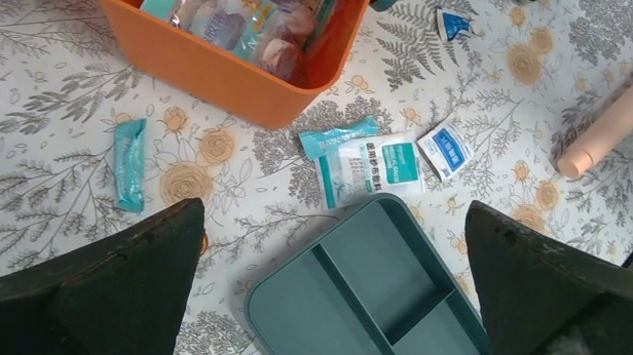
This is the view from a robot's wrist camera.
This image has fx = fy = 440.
how far left or right do the fingers have to go to be in line with the teal packet at (131, 129)
Use cm. left 15.6
How much more forward travel do the fingers need to be level with the teal packet at (131, 129) in cm? Number only. 15.0
